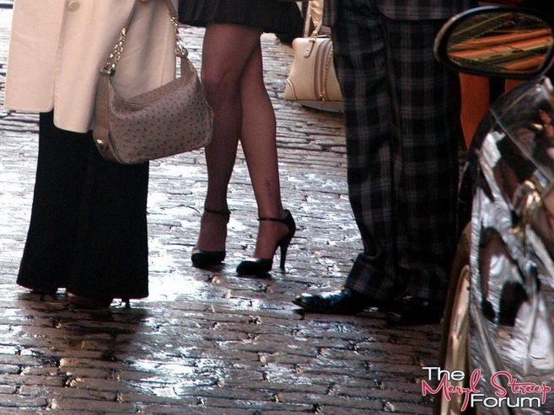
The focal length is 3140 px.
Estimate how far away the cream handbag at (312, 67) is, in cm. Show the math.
Endpoints: (315, 31), (314, 109)
True size ≈ 38.4 cm
Apparent size = √((315 − 314)² + (109 − 31)²) = 78 px
Distance from the camera = focal length × true size / apparent size = 3140 × 38.4 / 78 = 1545.8 cm
